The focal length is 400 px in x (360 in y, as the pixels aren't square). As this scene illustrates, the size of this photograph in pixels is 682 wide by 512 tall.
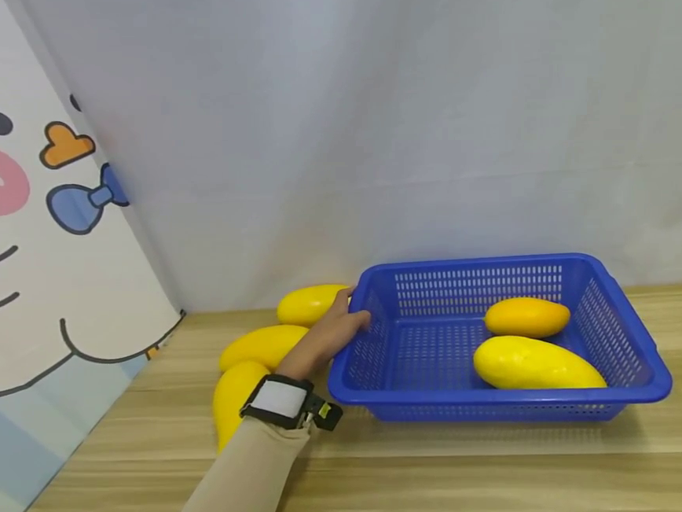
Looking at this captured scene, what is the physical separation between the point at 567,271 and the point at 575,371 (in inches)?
6.98

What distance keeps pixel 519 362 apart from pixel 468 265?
0.182m

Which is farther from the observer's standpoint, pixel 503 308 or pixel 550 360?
pixel 503 308

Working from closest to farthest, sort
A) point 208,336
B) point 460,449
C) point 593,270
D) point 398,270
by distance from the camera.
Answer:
point 460,449 → point 593,270 → point 398,270 → point 208,336

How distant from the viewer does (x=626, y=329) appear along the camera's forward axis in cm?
40.9

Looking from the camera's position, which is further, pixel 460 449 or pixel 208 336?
pixel 208 336

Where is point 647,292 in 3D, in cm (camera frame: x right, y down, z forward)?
(49.7, 6.7, 58.3)

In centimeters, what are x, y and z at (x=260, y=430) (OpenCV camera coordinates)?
(-7.6, 18.8, 41.1)

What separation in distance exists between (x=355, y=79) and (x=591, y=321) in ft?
1.575

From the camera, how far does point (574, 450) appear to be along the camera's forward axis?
407 mm

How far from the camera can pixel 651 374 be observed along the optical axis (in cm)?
35.5

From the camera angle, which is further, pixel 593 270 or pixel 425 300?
pixel 425 300

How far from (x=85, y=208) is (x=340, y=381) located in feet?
1.499

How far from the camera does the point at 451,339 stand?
589mm

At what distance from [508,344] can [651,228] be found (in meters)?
0.332

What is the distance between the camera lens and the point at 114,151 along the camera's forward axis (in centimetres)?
67.6

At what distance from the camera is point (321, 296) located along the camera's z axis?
0.678 metres

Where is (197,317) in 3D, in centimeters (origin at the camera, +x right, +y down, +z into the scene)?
(-25.7, 12.6, 79.0)

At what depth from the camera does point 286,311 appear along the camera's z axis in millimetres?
677

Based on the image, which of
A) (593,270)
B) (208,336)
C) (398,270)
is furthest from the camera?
(208,336)

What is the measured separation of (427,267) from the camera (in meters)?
0.610

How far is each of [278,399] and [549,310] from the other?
1.228ft

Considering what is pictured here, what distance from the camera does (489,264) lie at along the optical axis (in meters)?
0.576
